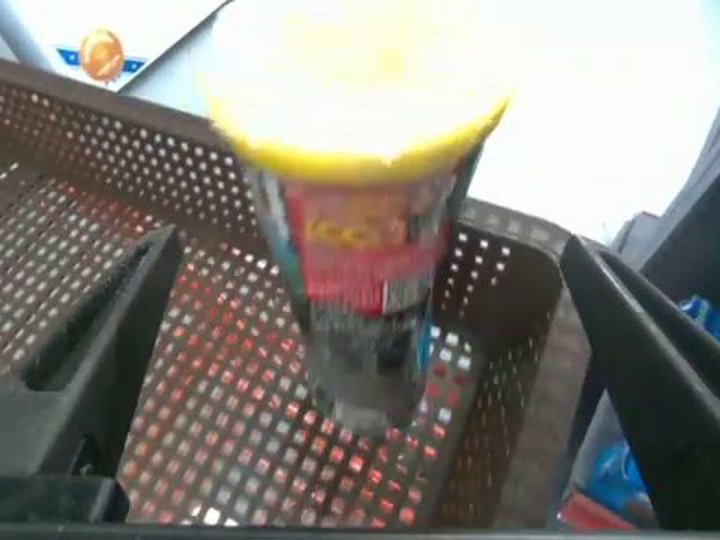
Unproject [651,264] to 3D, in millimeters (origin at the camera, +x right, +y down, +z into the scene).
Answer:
(383, -7, 666)

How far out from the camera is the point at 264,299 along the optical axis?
311 millimetres

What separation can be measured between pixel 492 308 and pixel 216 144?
0.179 metres

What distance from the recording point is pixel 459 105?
103 millimetres

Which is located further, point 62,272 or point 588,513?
point 588,513

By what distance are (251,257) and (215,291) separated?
0.113 ft

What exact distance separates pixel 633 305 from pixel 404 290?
57mm

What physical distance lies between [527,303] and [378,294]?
0.138 meters

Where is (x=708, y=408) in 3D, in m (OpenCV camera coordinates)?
(0.054, 0.022, 0.079)

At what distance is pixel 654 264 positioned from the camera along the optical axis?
0.660m

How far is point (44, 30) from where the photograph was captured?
46.77 inches

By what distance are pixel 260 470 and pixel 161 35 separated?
1.536 metres

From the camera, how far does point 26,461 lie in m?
0.063

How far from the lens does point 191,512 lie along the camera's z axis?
244mm

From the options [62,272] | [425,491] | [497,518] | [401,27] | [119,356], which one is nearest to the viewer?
[119,356]

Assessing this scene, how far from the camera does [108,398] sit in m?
0.085

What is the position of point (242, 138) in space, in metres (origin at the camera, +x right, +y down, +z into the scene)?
(-0.025, -0.028, 0.105)

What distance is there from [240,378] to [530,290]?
166 mm

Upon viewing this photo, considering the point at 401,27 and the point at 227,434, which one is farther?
the point at 227,434

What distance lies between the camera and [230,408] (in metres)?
0.273

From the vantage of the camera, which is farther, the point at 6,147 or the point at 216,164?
the point at 6,147

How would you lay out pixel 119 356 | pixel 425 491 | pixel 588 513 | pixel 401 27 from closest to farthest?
pixel 119 356
pixel 401 27
pixel 425 491
pixel 588 513

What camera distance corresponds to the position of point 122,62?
1395 mm
